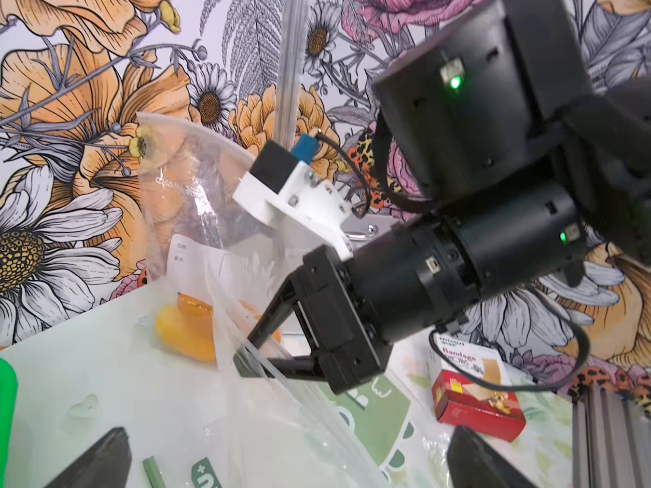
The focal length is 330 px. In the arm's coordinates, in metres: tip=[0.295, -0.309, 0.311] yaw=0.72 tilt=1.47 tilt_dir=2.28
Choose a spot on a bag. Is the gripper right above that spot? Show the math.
Bag: at (291, 483)
Going straight down, the gripper lands: below the image
Offset right in the image ≈ 0.041 m
Offset up in the image ≈ 0.137 m
Image right, in the arm's axes = (cos(yaw), sin(yaw)) = (cos(0.72), sin(0.72)) = (0.752, 0.659)
Image up, in the arm's axes = (-sin(yaw), cos(yaw)) = (-0.659, 0.752)
Move = offset right × image right + offset up × image up = 0.041 × (0.752, 0.659) + 0.137 × (-0.659, 0.752) = (-0.059, 0.130) m
Target = tip + move = (0.295, -0.309) + (-0.059, 0.130) = (0.236, -0.179) m
Length of the move = √((-0.059)² + 0.130²) = 0.143 m
Lined up (within 0.02 m)? 0.143 ≥ 0.02, so no
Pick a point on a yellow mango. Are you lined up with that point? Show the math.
Yellow mango: at (186, 333)
Going straight down, the gripper lands: below the image
Offset right in the image ≈ -0.126 m
Offset up in the image ≈ 0.306 m
Image right, in the arm's axes = (cos(yaw), sin(yaw)) = (cos(0.72), sin(0.72)) = (0.752, 0.659)
Image up, in the arm's axes = (-sin(yaw), cos(yaw)) = (-0.659, 0.752)
Move = offset right × image right + offset up × image up = -0.126 × (0.752, 0.659) + 0.306 × (-0.659, 0.752) = (-0.296, 0.147) m
Target = tip + move = (0.295, -0.309) + (-0.296, 0.147) = (-0.001, -0.162) m
Length of the move = √((-0.296)² + 0.147²) = 0.330 m
Lined up (within 0.02 m)? 0.330 ≥ 0.02, so no
